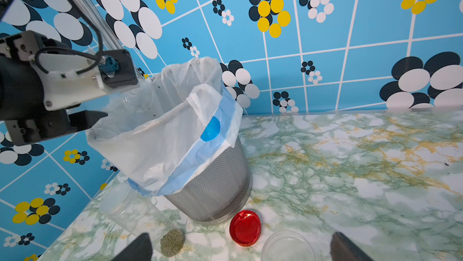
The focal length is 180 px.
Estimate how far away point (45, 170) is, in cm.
58.8
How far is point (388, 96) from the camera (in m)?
0.482
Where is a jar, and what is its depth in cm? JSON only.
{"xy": [125, 206], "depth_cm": 29.9}
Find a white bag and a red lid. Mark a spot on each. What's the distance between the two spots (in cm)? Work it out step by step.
White bag: at (162, 151), depth ≈ 24.8 cm
Red lid: at (245, 226), depth ≈ 38.0 cm
Difference across the image ≈ 19.3 cm
Depth difference = 38.0 - 24.8 = 13.2 cm
Distance = √(difference across the image² + depth difference²) = √(19.3² + 13.2²) = 23.4 cm
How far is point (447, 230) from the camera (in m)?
0.277
